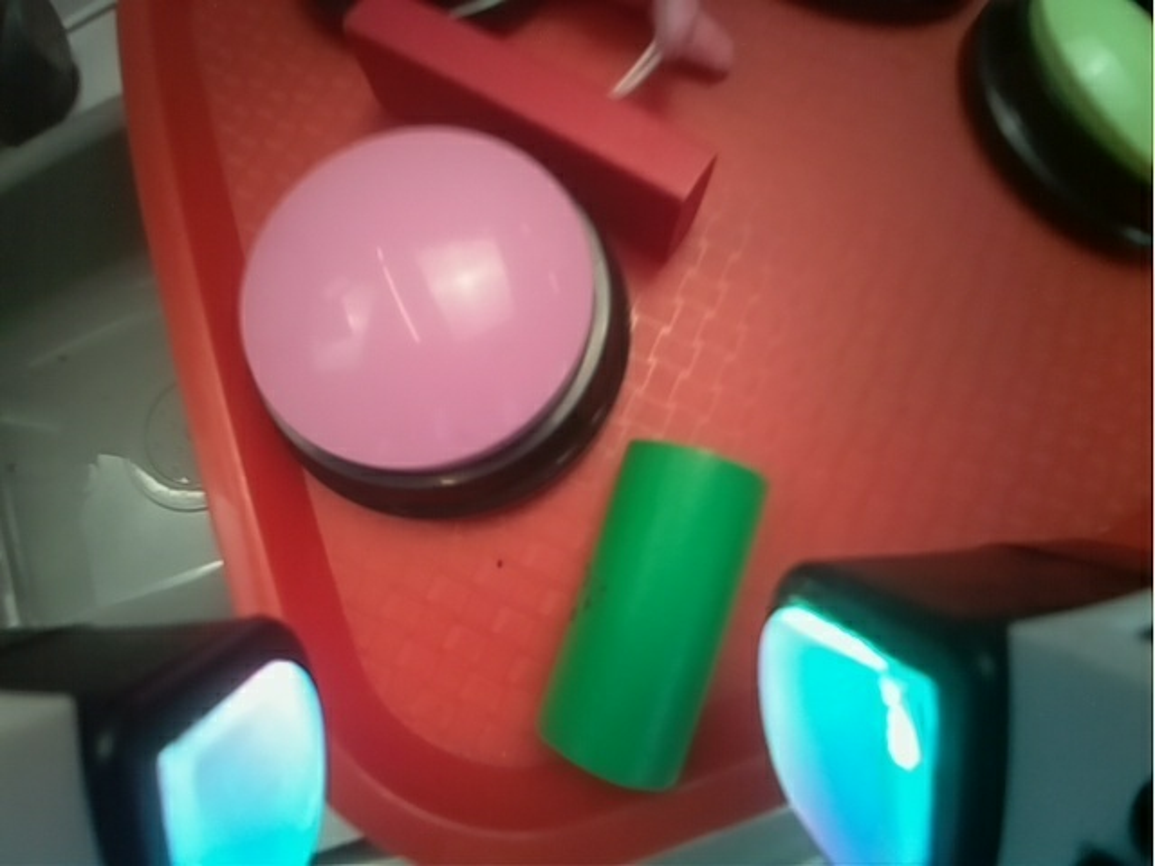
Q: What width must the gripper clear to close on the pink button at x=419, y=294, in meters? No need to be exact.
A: approx. 0.07 meters
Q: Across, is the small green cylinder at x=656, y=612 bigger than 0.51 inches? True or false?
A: true
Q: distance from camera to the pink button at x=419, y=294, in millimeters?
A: approx. 110 millimeters
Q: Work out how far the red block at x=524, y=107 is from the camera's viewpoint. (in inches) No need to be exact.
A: approx. 5 inches
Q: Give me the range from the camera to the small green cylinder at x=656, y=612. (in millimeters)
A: approx. 109 millimeters
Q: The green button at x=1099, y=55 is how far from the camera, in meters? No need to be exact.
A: approx. 0.12 meters
